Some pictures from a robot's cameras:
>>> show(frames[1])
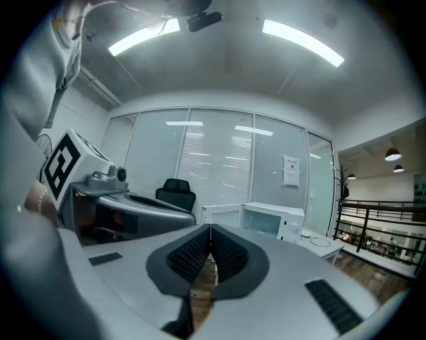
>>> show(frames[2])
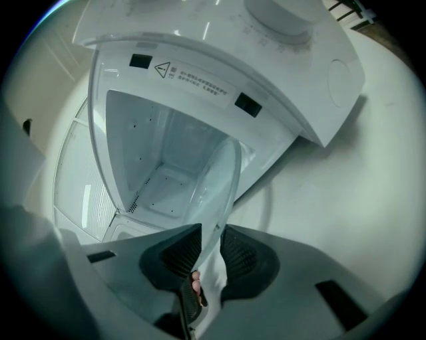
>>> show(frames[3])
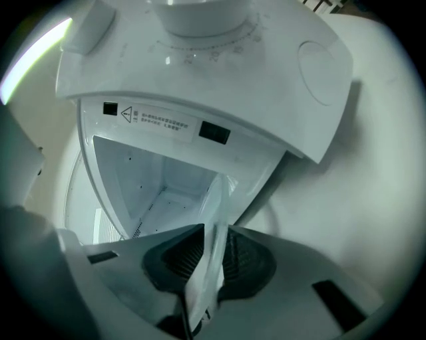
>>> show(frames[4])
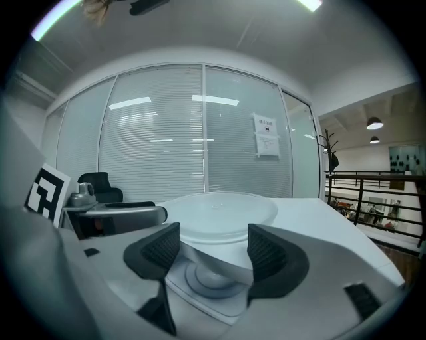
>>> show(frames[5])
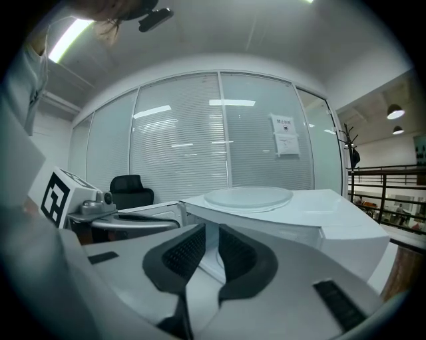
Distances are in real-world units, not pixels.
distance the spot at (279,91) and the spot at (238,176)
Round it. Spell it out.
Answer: one hundred twenty-six centimetres
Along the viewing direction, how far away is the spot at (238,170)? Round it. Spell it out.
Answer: ninety-three centimetres
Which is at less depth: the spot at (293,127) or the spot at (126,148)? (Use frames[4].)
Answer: the spot at (126,148)
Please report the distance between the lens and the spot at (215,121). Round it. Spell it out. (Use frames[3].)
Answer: seven centimetres
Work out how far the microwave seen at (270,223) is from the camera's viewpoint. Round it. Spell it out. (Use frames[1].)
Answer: seventy-seven centimetres
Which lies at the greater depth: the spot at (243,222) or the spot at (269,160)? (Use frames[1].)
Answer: the spot at (269,160)
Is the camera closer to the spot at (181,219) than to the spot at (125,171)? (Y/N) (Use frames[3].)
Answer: N
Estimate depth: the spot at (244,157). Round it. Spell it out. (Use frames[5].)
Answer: ninety-three centimetres
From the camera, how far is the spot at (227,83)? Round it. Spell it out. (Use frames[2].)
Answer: seven centimetres
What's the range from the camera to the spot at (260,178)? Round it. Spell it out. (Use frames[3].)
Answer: nine centimetres
